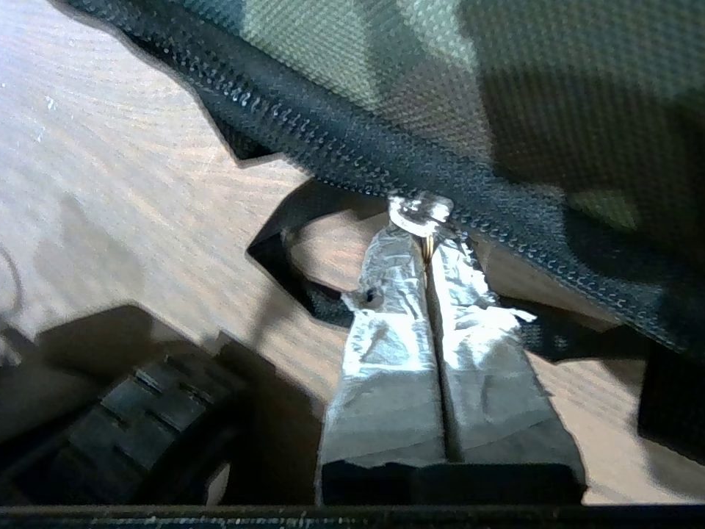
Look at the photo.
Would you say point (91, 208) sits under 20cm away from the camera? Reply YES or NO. NO
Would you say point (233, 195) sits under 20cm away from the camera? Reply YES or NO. NO
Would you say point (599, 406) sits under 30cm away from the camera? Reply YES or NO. YES
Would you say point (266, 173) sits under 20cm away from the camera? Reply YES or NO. NO
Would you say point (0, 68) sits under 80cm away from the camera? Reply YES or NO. YES
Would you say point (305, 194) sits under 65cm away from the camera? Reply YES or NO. YES
